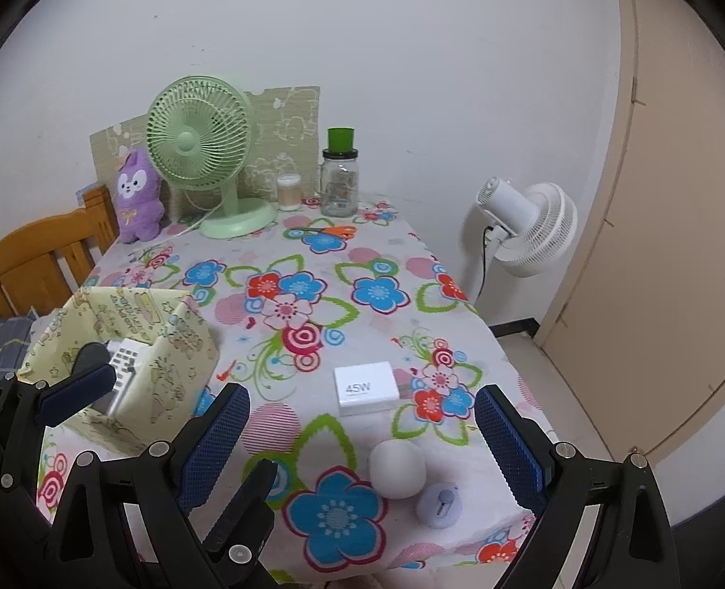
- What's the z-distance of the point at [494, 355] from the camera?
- In camera coordinates, the point at [494, 355] has a depth of 0.329 m.
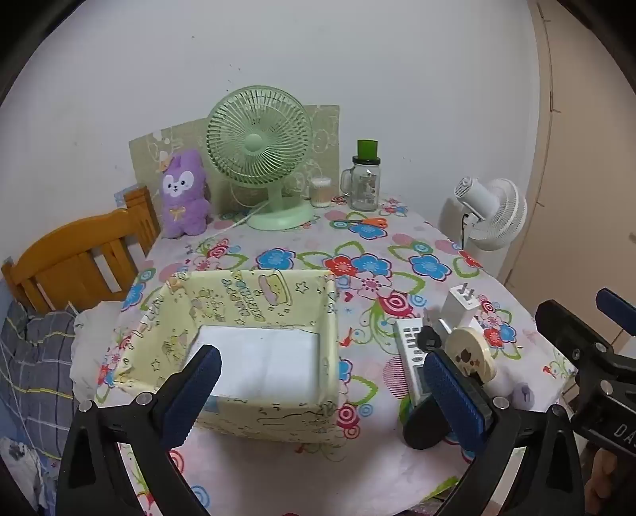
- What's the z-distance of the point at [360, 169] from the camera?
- In camera coordinates, the point at [360, 169] has a depth of 0.554 m.
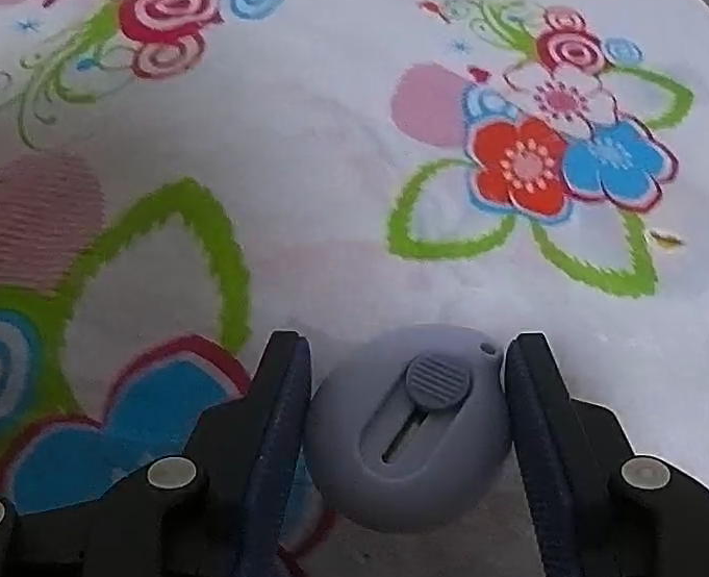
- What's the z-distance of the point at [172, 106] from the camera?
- In camera coordinates, the point at [172, 106] has a depth of 0.207 m.
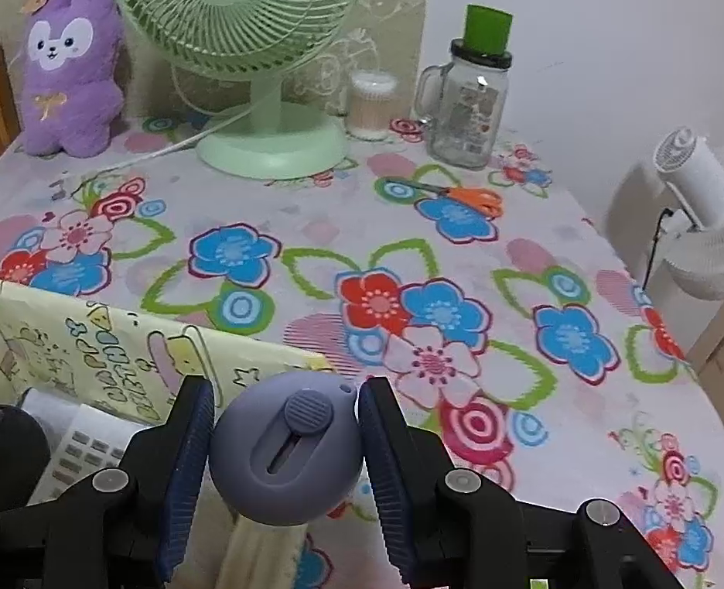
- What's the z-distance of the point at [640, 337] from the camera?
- In camera coordinates, the point at [640, 337] has a depth of 0.370 m.
